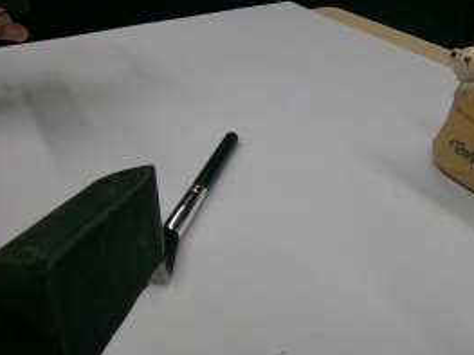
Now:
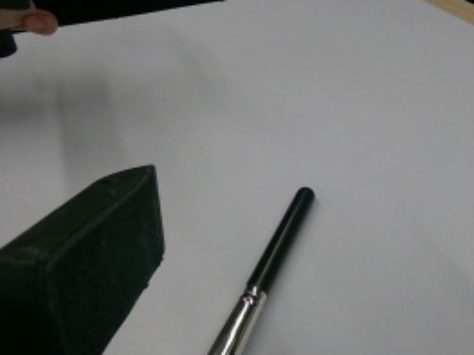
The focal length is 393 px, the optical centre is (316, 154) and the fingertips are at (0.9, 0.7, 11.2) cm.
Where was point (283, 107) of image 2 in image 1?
[214, 90]
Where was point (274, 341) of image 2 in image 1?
[214, 222]
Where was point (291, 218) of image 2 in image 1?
[221, 149]
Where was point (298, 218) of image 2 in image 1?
[226, 150]
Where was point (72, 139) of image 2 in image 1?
[45, 122]
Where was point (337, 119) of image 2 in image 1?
[255, 96]
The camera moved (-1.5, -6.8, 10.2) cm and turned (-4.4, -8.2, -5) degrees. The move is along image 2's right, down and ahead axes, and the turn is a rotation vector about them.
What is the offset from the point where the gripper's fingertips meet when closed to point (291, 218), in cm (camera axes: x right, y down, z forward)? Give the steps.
Same point in image 1: (221, 149)
Lens distortion: small
With the camera's turn undone = (221, 149) rotated by (4.4, 8.2, 5) degrees = (281, 113)
Shift in y = 113 - 218 = -105 px
Pixels from centre = 113 - 154 = -41 px
Depth = (focal length × move down - pixels from centre × move ahead) / shift = (393 × (-6.8) - (-41) × 10.2) / (-105) = (-2672.4 - (-418.2)) / (-105) = -2254.2 / (-105) = 21.5 cm
Right of the camera = (x - centre x) × depth / focal length = (291 - 316) × 21.5 / 393 = -1.4 cm
Down from the camera = (y - centre y) × depth / focal length = (218 - 154) × 21.5 / 393 = 3.5 cm
From the fingertips = (right, down, depth) - fingertips = (-1.4, 3.5, 21.5) - (0.9, 0.7, 11.2) = (-2.3, 2.8, 10.3) cm
Between the fingers? no
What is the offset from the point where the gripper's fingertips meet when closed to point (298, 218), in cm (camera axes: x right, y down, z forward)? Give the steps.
Same point in image 1: (226, 150)
Lens distortion: small
With the camera's turn undone = (226, 150) rotated by (4.4, 8.2, 5) degrees = (285, 115)
Shift in y = 115 - 218 = -103 px
Pixels from centre = 115 - 154 = -39 px
Depth = (focal length × move down - pixels from centre × move ahead) / shift = (393 × (-6.8) - (-39) × 10.2) / (-103) = (-2672.4 - (-397.8)) / (-103) = -2274.6 / (-103) = 22.1 cm
Right of the camera = (x - centre x) × depth / focal length = (298 - 316) × 22.1 / 393 = -1.0 cm
Down from the camera = (y - centre y) × depth / focal length = (218 - 154) × 22.1 / 393 = 3.6 cm
From the fingertips = (right, down, depth) - fingertips = (-1.0, 3.6, 22.1) - (0.9, 0.7, 11.2) = (-1.9, 2.9, 10.9) cm
Between the fingers? no
